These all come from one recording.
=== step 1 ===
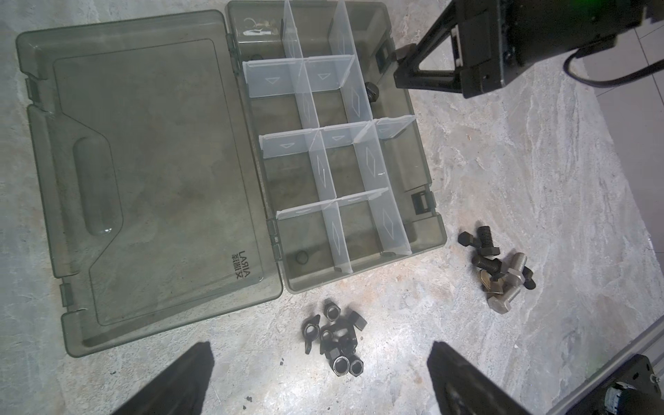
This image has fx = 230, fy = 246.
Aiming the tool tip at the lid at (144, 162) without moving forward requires 188mm left and 28mm up.
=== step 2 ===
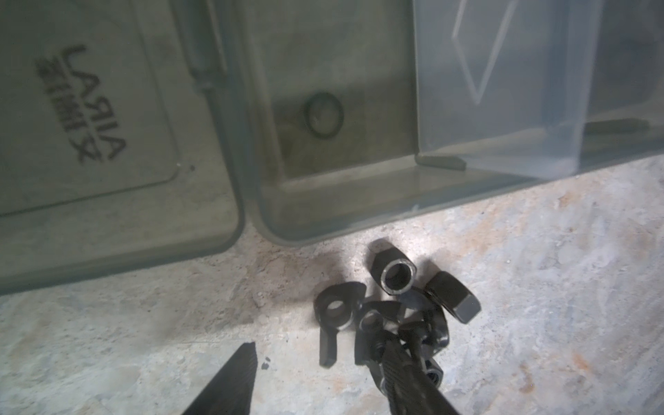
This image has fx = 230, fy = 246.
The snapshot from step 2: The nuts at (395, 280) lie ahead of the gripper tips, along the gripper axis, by 25mm.
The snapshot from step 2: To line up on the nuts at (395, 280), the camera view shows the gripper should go up.
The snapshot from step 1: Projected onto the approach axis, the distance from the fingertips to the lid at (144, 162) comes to 190mm.
